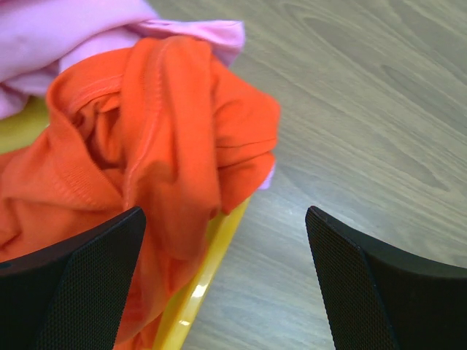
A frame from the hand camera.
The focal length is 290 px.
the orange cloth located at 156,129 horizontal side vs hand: left
